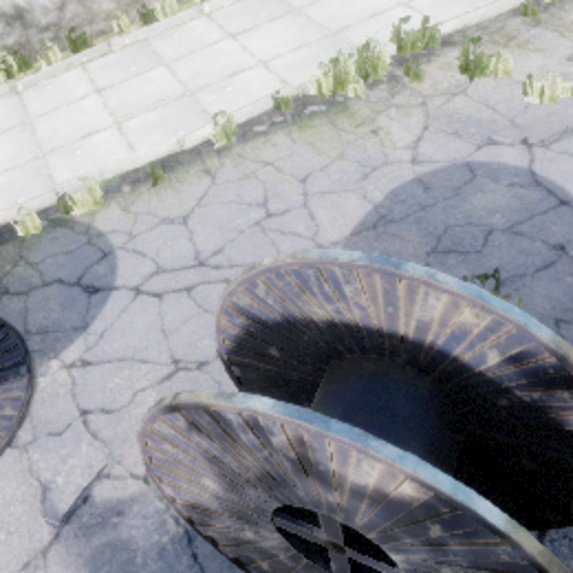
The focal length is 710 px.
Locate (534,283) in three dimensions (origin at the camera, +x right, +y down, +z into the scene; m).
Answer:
(1.79, -0.07, 5.76)

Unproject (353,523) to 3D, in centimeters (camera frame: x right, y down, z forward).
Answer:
(24, 97, 316)

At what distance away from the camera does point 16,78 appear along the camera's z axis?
977 centimetres

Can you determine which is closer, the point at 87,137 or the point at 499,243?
the point at 499,243

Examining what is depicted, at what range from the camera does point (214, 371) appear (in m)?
5.57

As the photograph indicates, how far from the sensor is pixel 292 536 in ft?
12.2

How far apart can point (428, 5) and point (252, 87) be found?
2.53m

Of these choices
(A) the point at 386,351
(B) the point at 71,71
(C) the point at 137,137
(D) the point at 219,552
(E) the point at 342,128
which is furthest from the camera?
(B) the point at 71,71

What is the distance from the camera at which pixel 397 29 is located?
8110 millimetres

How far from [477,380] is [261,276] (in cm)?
108

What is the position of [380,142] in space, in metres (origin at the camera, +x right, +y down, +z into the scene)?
(0.89, -1.48, 7.26)

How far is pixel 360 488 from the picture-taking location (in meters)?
2.88

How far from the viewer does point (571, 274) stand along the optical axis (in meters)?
5.77

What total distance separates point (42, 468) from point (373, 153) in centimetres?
426

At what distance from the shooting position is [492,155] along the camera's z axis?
686 centimetres

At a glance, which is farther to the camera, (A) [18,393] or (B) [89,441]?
(A) [18,393]

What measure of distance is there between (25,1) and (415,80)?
18.6 feet

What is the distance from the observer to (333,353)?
12.6 ft

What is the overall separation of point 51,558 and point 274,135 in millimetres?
4759

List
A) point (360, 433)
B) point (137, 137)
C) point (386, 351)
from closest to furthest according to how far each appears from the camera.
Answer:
point (360, 433) < point (386, 351) < point (137, 137)

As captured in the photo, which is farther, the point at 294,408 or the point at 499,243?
the point at 499,243

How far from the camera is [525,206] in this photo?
6.34m

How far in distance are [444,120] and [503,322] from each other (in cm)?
450
